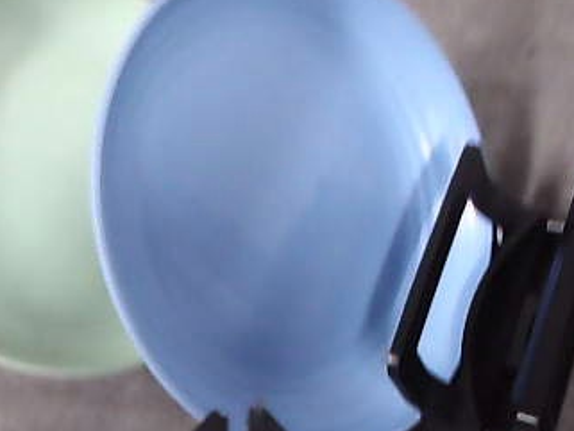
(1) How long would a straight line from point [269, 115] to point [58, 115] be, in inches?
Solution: 5.0 in
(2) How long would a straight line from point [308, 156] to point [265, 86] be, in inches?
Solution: 1.4 in
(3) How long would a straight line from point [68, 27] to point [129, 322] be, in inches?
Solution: 7.9 in
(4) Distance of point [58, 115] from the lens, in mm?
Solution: 400 mm
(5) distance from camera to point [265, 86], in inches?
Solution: 13.1 in
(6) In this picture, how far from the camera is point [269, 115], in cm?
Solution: 33.4 cm
